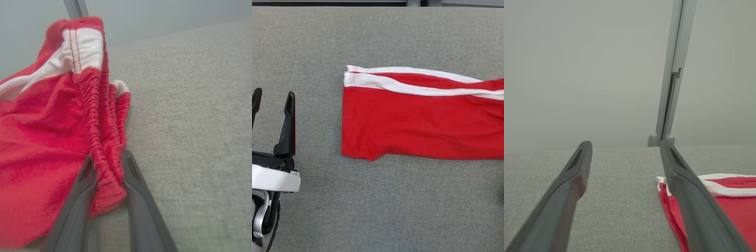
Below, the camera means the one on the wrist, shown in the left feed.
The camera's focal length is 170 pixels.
When you look at this picture and think about how far things are from the camera, which would you say is nearer, the spot at pixel (222, 170) or the spot at pixel (15, 97)? spot at pixel (222, 170)
distance camera the spot at pixel (37, 99)
Report lengths in cm. 11.8
Estimate the distance that separates the spot at pixel (156, 169) and the spot at pixel (222, 180). Report lengths in cm. 3.2
Need depth of the spot at pixel (126, 173) from the camera. Report lengths in cm. 7.9
From where this photo was taken, how far away is the spot at pixel (224, 155) in cm? 9.7
